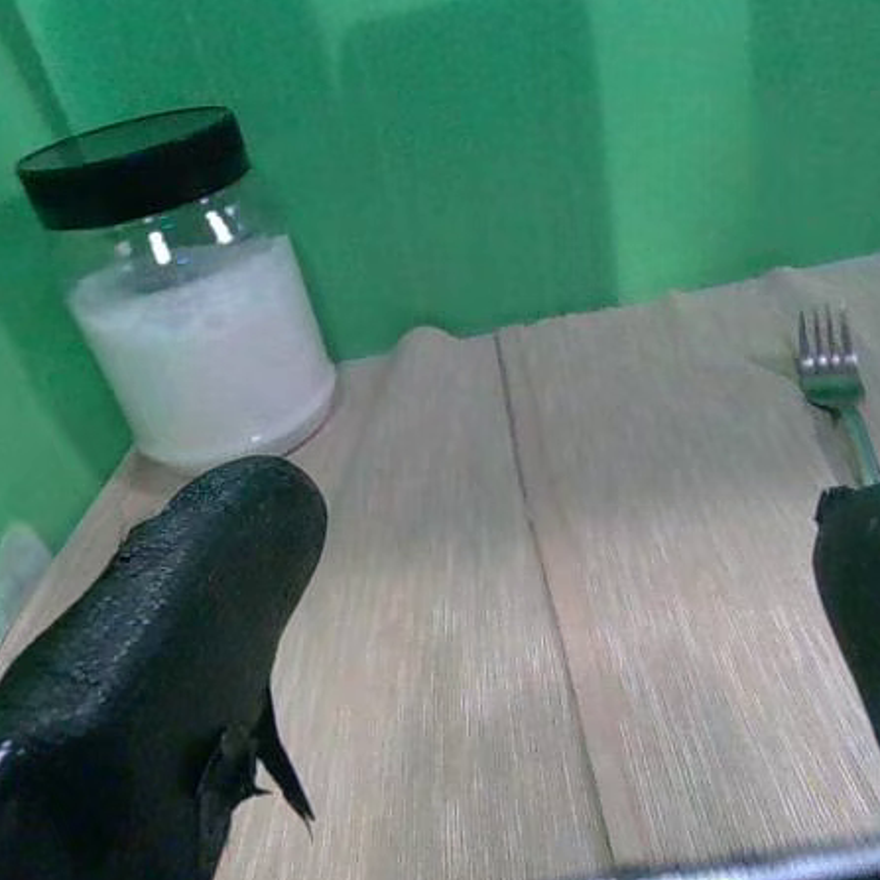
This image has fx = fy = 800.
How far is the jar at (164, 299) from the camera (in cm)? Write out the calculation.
Real size ≈ 10.8 cm
Endpoints: (81, 331), (294, 250)
Apparent size = √((294 - 81)² + (331 - 250)²) = 228 px
Distance = focal length · real size / apparent size = 800 · 10.8 / 228 = 37.9 cm
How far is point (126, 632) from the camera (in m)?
0.064
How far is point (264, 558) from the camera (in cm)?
8.4
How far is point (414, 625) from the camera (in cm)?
30.1
